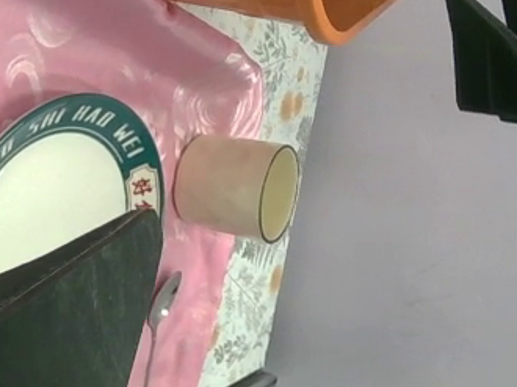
Question: Sideways, where's the lettered plate at <79, 163> compared to the fingertips?
Answer: left 17.2 cm

Question: Forward distance along the tool axis, fingertips to the lettered plate at <79, 163>?
Answer: 16.5 cm

